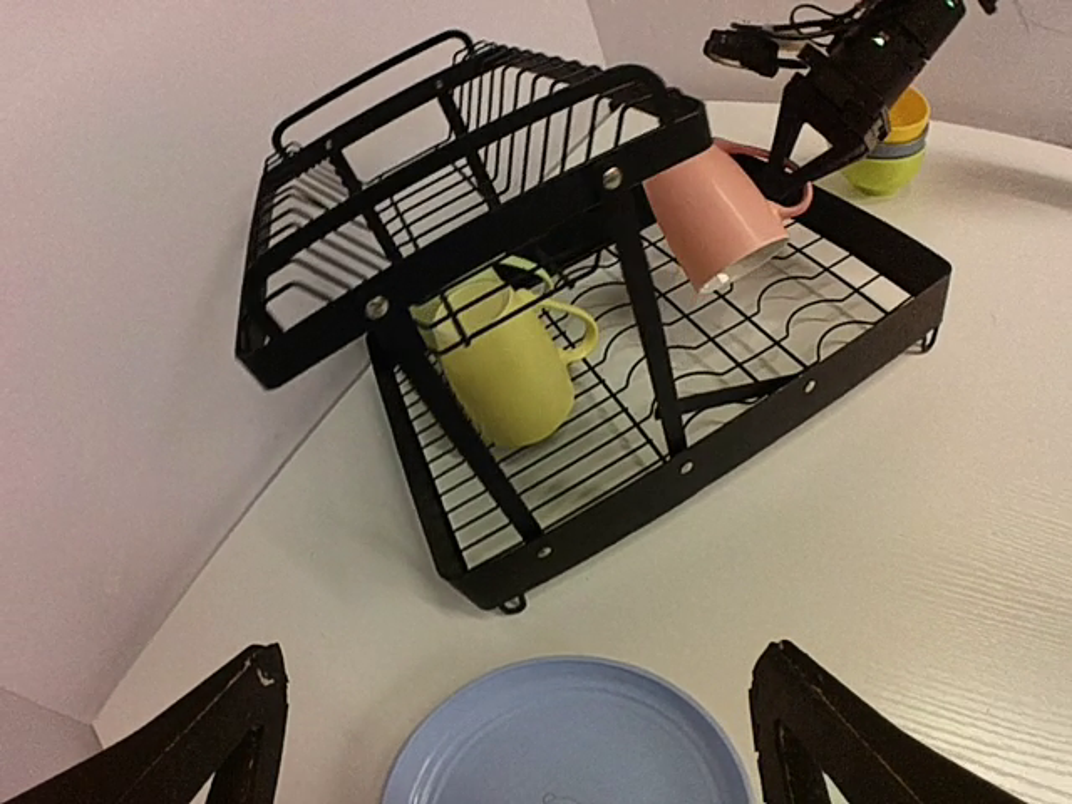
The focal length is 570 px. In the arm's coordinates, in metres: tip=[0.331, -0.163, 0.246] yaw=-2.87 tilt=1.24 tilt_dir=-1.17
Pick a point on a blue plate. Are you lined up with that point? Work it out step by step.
Blue plate: pixel (548, 729)
Going straight down, the gripper lands at: (669, 778)
Error right in the image ~ -0.064 m
Error up in the image ~ 0.034 m
Image right, in the arm's axes = (cos(yaw), sin(yaw)) = (cos(-2.87), sin(-2.87)) = (-0.963, -0.268)
Image up, in the arm's axes = (-sin(yaw), cos(yaw)) = (0.268, -0.963)
Move = error right * image right + error up * image up = -0.064 * (-0.963, -0.268) + 0.034 * (0.268, -0.963) = (0.071, -0.016) m
Goal = tip + move = (0.331, -0.163) + (0.071, -0.016) = (0.402, -0.179) m
Length of the move = sqrt(0.071**2 + (-0.016)**2) = 0.073 m
Lined up (within 0.02 m)? 0.073 >= 0.02, so no
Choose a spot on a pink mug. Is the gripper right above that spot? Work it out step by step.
Pink mug: pixel (724, 230)
Going straight down, the gripper lands at: (669, 778)
Error right in the image ~ 0.100 m
Error up in the image ~ 0.299 m
Image right, in the arm's axes = (cos(yaw), sin(yaw)) = (cos(-2.87), sin(-2.87)) = (-0.963, -0.268)
Image up, in the arm's axes = (-sin(yaw), cos(yaw)) = (0.268, -0.963)
Move = error right * image right + error up * image up = 0.100 * (-0.963, -0.268) + 0.299 * (0.268, -0.963) = (-0.016, -0.315) m
Goal = tip + move = (0.331, -0.163) + (-0.016, -0.315) = (0.315, -0.478) m
Length of the move = sqrt((-0.016)**2 + (-0.315)**2) = 0.315 m
Lined up (within 0.02 m)? 0.315 >= 0.02, so no
